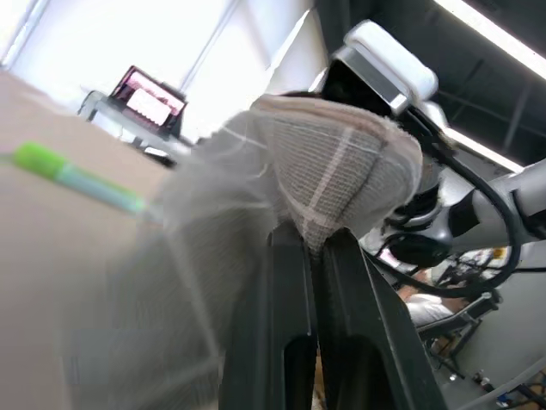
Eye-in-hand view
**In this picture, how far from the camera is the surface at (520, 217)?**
Roughly 28 centimeters from the viewpoint.

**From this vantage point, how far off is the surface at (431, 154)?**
It's roughly 15 centimeters from the lens.

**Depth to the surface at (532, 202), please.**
Approximately 27 centimeters.

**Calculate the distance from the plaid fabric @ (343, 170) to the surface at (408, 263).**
Straight line: 32 centimeters.

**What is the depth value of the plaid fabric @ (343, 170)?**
The plaid fabric @ (343, 170) sits about 7 centimeters away.

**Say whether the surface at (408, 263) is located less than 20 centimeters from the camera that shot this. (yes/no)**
no

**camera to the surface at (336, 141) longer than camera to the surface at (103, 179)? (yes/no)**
no

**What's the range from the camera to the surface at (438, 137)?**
15 centimeters or so.

